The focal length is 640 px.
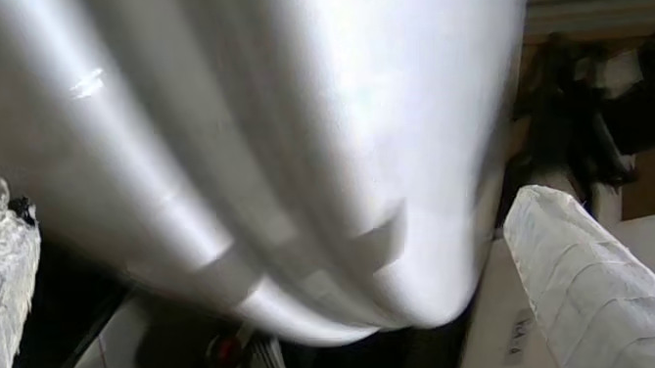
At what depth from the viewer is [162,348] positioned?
0.40 m

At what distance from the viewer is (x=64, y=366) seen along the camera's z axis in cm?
31.5

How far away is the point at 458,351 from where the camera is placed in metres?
0.35

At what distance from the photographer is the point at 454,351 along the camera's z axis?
0.35 metres
